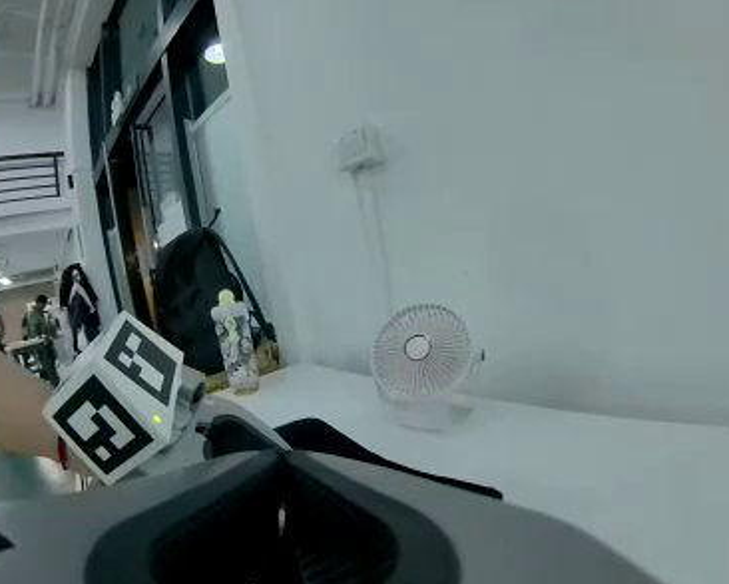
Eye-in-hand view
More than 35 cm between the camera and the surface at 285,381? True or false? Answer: True.
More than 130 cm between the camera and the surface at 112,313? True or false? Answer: True.
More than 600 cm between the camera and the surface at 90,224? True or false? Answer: False.
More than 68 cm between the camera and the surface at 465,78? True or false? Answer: False.
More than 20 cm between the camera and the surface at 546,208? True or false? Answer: True.
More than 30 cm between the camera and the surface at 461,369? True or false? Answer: True.
